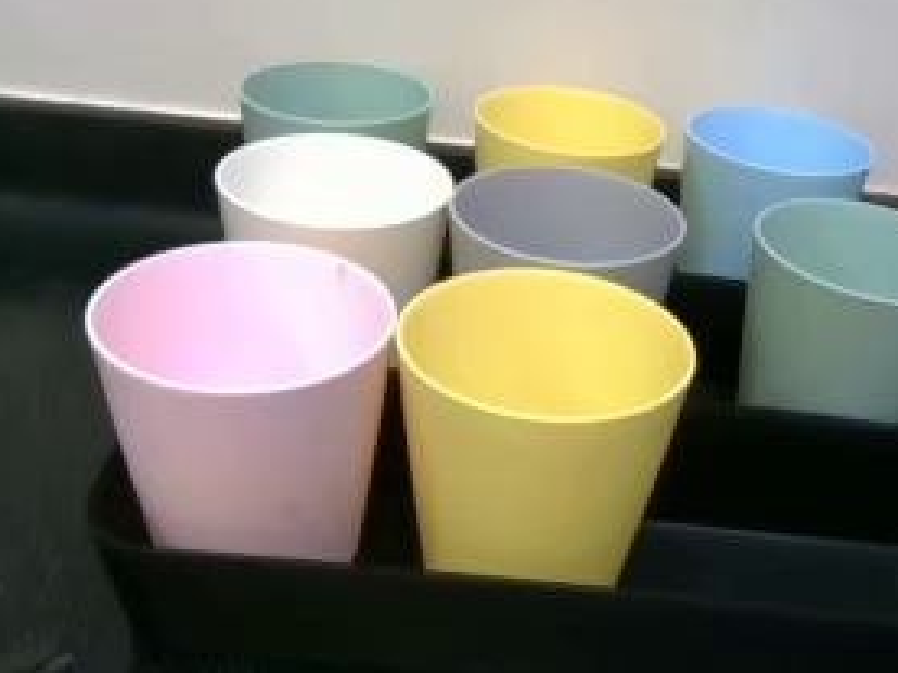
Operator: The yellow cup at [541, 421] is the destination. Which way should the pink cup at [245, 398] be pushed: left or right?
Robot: Right.
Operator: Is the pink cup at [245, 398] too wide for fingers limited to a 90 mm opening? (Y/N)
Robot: N.
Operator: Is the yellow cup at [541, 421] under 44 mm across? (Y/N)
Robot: N.
